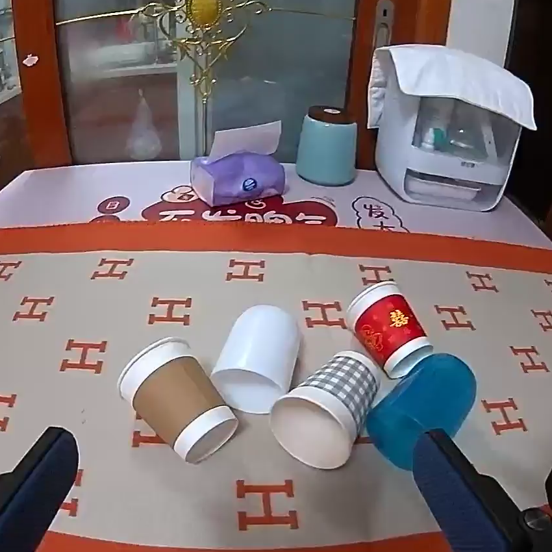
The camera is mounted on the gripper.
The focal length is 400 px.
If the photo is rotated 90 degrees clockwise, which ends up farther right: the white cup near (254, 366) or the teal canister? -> the teal canister
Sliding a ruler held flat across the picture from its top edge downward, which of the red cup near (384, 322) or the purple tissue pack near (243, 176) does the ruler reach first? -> the purple tissue pack
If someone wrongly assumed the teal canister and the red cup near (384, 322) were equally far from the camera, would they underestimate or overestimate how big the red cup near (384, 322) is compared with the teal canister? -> overestimate
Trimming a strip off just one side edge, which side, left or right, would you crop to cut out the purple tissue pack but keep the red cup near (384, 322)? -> left
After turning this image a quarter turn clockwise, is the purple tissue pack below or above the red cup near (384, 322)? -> above
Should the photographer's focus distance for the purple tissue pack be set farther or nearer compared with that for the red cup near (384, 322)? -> farther
